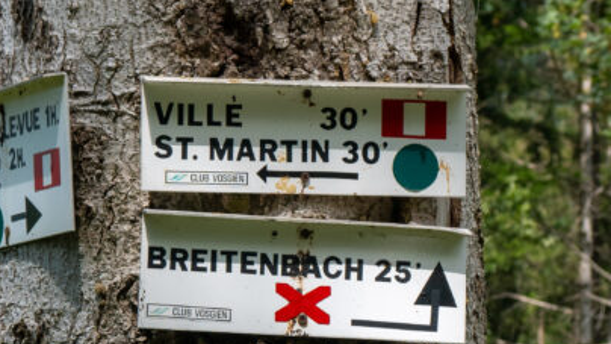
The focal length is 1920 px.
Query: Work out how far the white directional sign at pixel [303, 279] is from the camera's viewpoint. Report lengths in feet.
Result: The range from the camera to the white directional sign at pixel [303, 279] is 4.8 ft.
